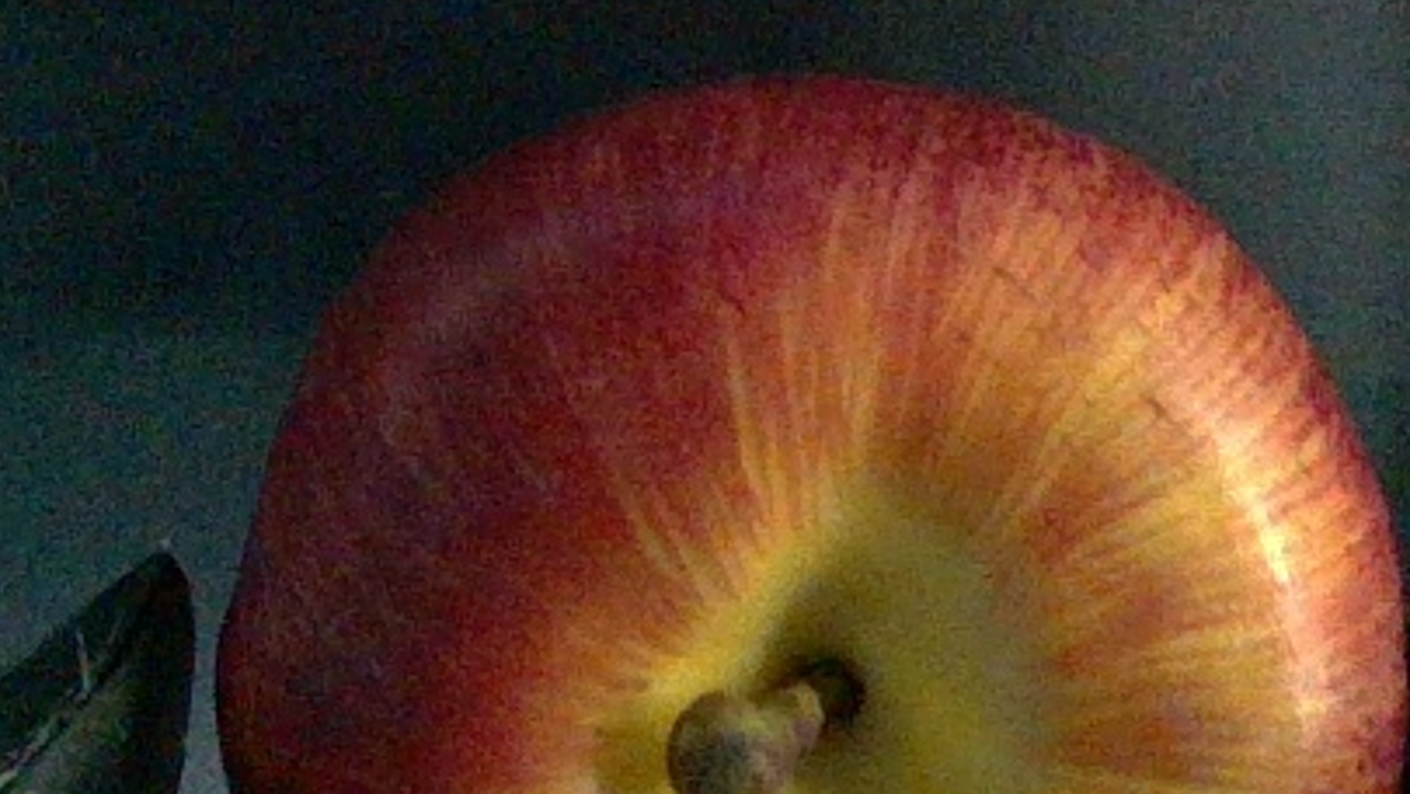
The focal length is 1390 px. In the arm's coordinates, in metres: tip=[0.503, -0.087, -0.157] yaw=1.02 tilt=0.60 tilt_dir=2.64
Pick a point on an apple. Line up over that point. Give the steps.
Apple: at (583, 464)
Going straight down, the gripper lands at: (756, 617)
Gap right in the picture ≈ -0.010 m
Gap up in the picture ≈ 0.013 m
Picture right, in the arm's axes = (cos(yaw), sin(yaw)) = (cos(1.02), sin(1.02)) = (0.523, 0.852)
Picture up, in the arm's axes = (-sin(yaw), cos(yaw)) = (-0.852, 0.523)
Move = gap right × picture right + gap up × picture up = -0.010 × (0.523, 0.852) + 0.013 × (-0.852, 0.523) = (-0.016, -0.002) m
Target = tip + move = (0.503, -0.087) + (-0.016, -0.002) = (0.487, -0.089) m
Length of the move = √((-0.016)² + (-0.002)²) = 0.016 m
Already lined up (within 0.02 m)? 0.016 < 0.02, so yes
